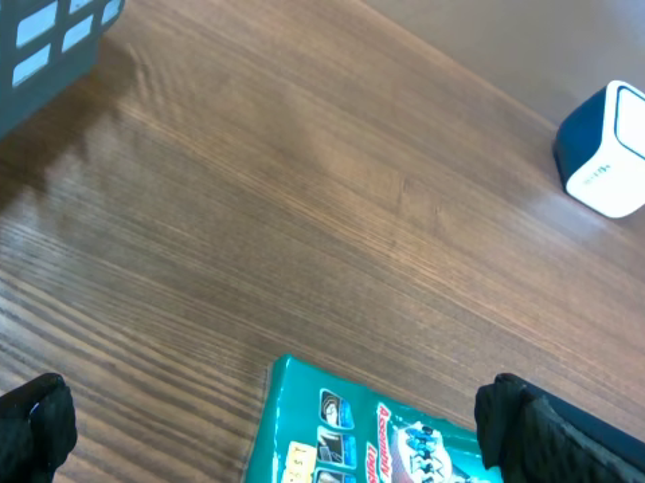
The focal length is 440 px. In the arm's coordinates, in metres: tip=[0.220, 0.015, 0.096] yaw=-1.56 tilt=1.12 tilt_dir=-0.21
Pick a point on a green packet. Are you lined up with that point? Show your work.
Green packet: pixel (341, 435)
Going straight down, the gripper lands at: (170, 467)
Error right in the picture: about 0.071 m
Error up in the picture: about 0.015 m
Picture right, in the arm's axes = (cos(yaw), sin(yaw)) = (cos(-1.56), sin(-1.56)) = (0.011, -1.000)
Picture up, in the arm's axes = (-sin(yaw), cos(yaw)) = (1.000, 0.011)
Move = error right * picture right + error up * picture up = 0.071 * (0.011, -1.000) + 0.015 * (1.000, 0.011) = (0.016, -0.071) m
Goal = tip + move = (0.220, 0.015) + (0.016, -0.071) = (0.236, -0.056) m
Length of the move = sqrt(0.016^2 + (-0.071)^2) = 0.073 m
Lined up (within 0.02 m)? 0.073 >= 0.02, so no
